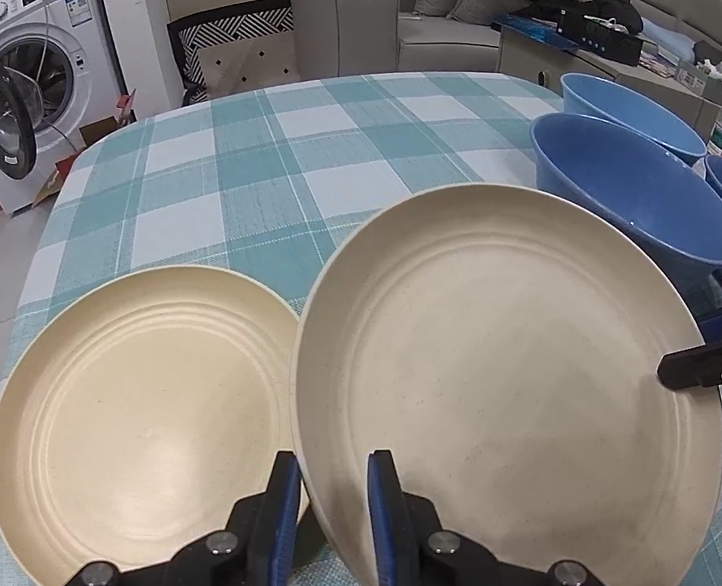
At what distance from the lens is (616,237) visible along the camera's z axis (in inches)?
7.15

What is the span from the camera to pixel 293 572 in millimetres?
143

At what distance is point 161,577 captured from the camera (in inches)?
2.41

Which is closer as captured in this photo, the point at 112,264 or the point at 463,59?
the point at 112,264

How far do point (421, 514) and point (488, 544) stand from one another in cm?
6.2

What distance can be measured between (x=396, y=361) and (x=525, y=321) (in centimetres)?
6.5

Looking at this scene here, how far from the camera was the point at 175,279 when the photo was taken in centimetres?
22.9

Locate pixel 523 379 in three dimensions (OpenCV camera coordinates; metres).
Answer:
(0.069, 0.035, 0.163)

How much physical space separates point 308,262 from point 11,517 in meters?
0.235

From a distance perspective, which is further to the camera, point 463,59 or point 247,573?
point 463,59

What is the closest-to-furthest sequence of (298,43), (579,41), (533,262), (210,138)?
(533,262), (210,138), (579,41), (298,43)

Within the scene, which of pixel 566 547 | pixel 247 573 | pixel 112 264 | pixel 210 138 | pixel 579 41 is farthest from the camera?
pixel 579 41

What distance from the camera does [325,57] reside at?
1144mm

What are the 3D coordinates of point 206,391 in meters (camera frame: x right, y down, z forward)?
(-0.081, 0.050, 0.201)

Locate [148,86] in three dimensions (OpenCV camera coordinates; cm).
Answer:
(-66.2, -70.0, 109.5)

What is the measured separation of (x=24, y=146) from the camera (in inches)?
30.41

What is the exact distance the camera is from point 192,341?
0.223m

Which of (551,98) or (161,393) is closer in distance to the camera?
(161,393)

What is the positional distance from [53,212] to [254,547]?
415mm

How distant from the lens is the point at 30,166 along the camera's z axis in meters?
0.843

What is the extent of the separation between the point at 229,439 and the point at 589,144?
32.2 cm

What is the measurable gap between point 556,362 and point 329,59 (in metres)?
1.223

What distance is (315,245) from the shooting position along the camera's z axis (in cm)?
28.1
